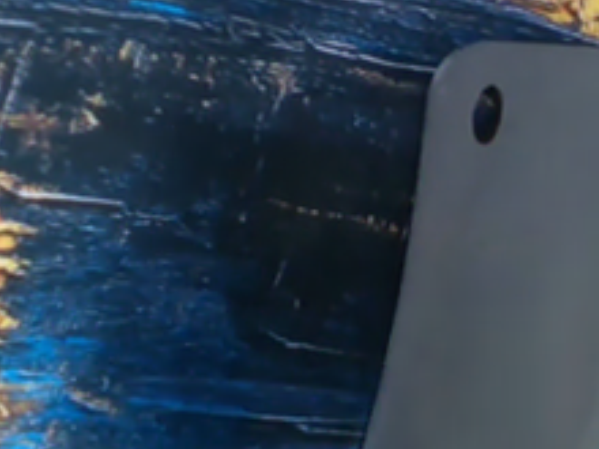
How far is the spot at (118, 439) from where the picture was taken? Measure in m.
Roughly 0.239 meters
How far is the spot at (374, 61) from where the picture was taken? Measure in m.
Roughly 0.238 meters
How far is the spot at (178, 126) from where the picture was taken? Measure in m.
Roughly 0.223 meters
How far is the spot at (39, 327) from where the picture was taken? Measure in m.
Roughly 0.223 meters
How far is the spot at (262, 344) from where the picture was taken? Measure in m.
Roughly 0.248 meters
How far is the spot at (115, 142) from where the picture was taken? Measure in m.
Roughly 0.218 meters
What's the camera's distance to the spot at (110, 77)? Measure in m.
Roughly 0.213 meters
